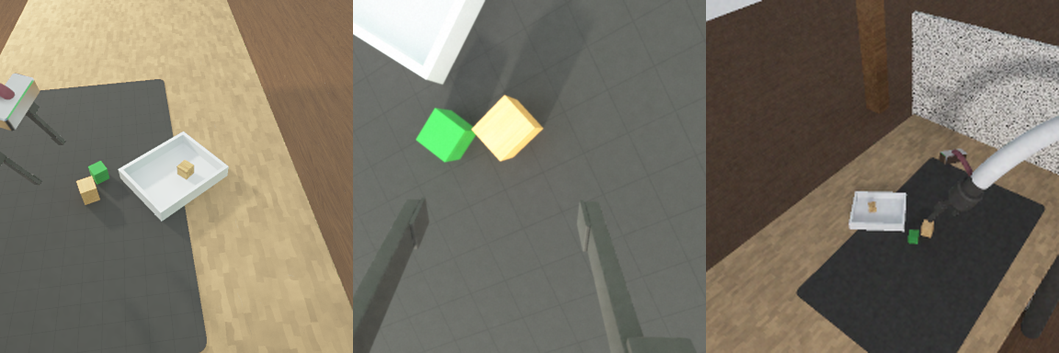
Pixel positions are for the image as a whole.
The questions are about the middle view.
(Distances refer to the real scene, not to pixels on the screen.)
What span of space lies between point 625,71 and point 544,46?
0.195ft

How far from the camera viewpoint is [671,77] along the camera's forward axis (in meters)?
0.23

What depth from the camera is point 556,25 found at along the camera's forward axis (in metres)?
0.24

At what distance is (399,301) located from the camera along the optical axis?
0.969ft

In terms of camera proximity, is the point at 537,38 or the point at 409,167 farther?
the point at 409,167

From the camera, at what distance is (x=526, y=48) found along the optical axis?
0.24 metres

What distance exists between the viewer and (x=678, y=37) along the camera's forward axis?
8.87 inches

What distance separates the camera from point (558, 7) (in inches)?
9.35

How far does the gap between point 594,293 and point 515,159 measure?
0.12m

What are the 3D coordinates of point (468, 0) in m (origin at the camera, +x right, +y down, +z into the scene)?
(-0.041, -0.119, 0.228)

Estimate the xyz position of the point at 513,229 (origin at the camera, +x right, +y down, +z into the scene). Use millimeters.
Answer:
(-13, 42, 265)

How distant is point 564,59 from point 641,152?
8.4 centimetres

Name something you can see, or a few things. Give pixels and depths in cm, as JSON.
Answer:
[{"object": "block", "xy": [446, 134], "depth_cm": 23.7}]

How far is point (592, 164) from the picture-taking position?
247 mm

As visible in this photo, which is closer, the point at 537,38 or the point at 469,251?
the point at 537,38

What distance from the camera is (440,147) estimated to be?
0.24m
